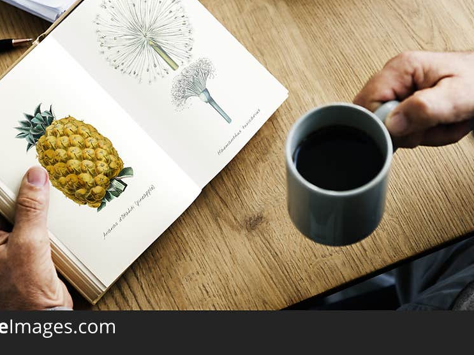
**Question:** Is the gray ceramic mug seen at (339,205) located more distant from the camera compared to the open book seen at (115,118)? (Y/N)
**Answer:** N

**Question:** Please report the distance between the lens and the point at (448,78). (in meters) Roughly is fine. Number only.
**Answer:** 0.79

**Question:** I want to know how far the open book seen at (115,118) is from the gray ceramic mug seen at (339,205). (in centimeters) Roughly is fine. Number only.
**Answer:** 26

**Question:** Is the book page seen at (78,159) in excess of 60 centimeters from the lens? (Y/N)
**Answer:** Y

